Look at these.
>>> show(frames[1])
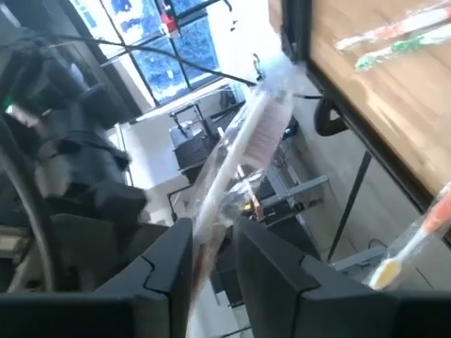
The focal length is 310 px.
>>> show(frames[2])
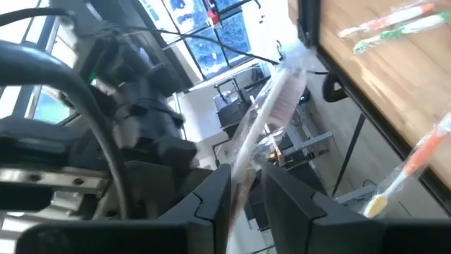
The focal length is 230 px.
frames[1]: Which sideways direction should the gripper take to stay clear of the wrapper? left
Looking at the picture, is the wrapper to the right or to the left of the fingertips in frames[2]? right
